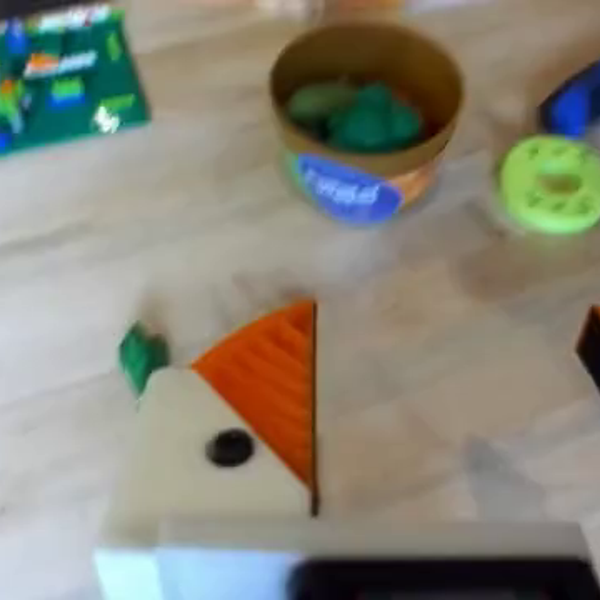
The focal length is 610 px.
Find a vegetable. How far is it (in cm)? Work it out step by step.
Pixel: (140, 354)
Opposite edges: (124, 372), (159, 334)
Size in pixels = √((159 - 124)² + (372 - 334)²) = 52 px
Actual size ≈ 3.7 cm
Depth = focal length · actual size / size in pixels = 610 · 3.7 / 52 = 43.4 cm
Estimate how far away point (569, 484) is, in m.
0.399
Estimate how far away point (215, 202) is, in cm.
51.3
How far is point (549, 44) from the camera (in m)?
0.605
